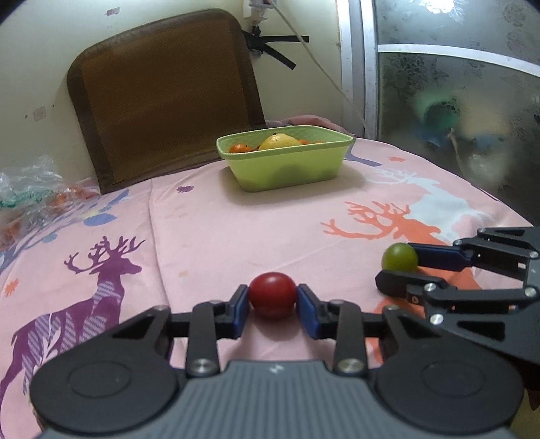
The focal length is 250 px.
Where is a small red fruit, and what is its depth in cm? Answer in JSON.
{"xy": [272, 294], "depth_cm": 13.8}
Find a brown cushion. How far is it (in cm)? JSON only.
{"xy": [162, 98], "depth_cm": 41.7}
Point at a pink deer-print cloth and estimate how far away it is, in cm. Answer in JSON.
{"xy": [209, 236], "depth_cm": 23.2}
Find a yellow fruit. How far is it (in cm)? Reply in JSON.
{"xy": [279, 141], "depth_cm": 29.4}
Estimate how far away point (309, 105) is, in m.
0.589
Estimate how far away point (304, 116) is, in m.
0.572
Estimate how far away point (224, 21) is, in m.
0.384
